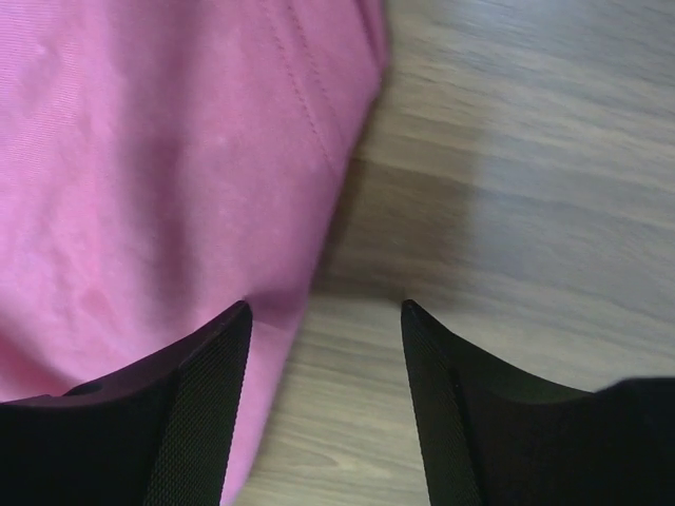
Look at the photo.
- real distance the spot at (203, 17) to the spot at (540, 442): 0.12 metres
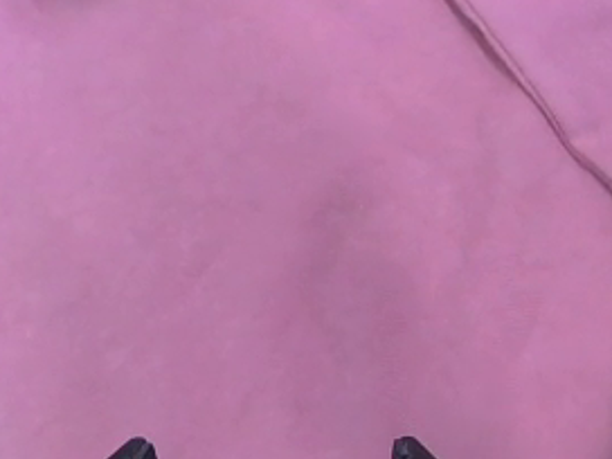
- real distance the spot at (325, 57) to the spot at (41, 334): 0.11 metres
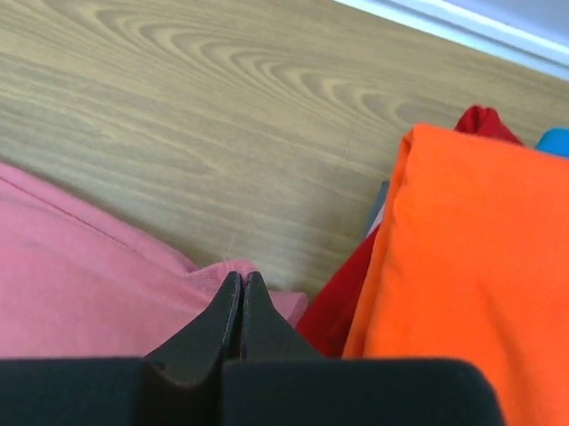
- real distance the spot at (352, 237) to the spot at (335, 260): 0.02 metres
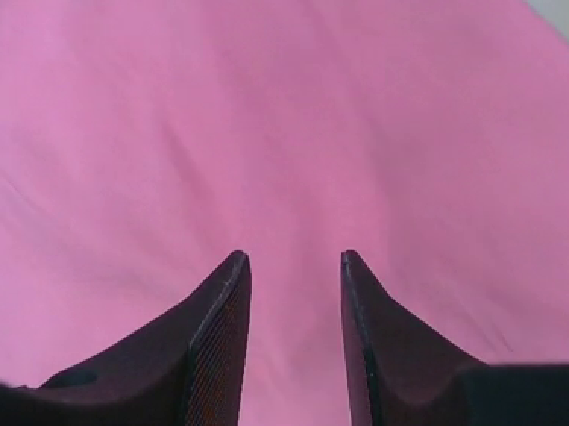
- real distance the spot at (372, 284) to the spot at (185, 411): 0.05 metres
